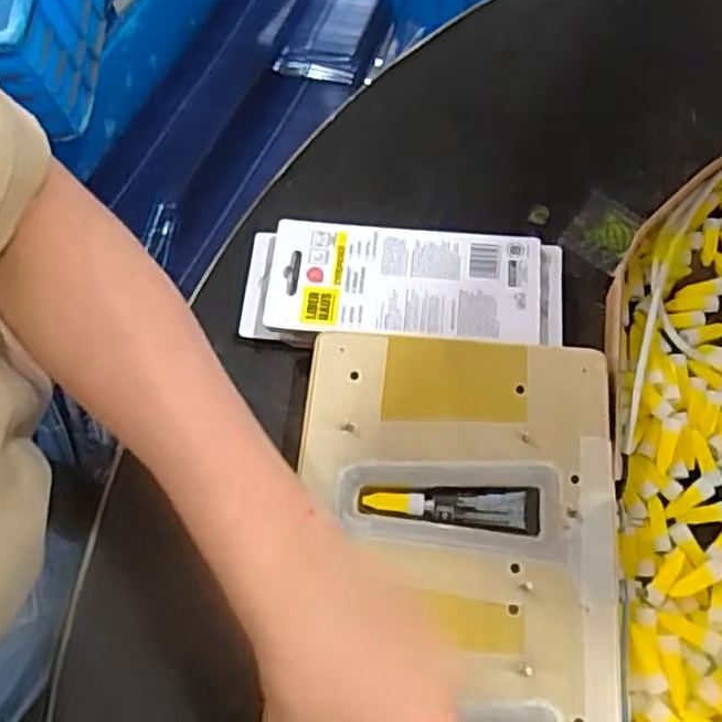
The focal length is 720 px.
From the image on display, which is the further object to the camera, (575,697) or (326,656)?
(575,697)

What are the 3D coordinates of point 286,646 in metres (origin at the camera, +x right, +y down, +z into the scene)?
(-0.025, 0.100, 0.275)

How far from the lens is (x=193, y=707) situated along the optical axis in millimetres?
393

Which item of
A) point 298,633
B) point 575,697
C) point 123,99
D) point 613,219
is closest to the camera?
point 298,633

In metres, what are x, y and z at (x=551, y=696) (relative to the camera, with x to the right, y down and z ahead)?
(0.089, 0.153, 0.349)

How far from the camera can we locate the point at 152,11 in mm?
764

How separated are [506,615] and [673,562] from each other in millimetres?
101

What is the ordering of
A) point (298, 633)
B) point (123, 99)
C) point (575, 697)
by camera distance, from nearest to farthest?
point (298, 633)
point (575, 697)
point (123, 99)

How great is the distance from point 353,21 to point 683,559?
629mm

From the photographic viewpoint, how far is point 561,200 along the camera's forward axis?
1.537ft

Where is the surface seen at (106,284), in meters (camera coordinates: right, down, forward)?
(-0.103, -0.033, 0.302)

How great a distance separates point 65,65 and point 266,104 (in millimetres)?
275

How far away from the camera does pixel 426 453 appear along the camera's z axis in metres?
0.388

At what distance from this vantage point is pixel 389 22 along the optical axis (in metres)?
0.754

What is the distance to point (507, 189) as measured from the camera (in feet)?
1.560

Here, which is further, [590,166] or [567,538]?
[590,166]

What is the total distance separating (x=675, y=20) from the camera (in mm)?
479

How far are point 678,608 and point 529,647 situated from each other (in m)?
0.090

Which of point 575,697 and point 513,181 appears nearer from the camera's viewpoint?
point 575,697

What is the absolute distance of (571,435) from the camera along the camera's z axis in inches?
15.14

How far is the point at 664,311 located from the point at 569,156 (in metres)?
0.125

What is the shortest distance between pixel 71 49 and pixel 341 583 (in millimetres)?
460

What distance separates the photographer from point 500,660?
1.167 ft
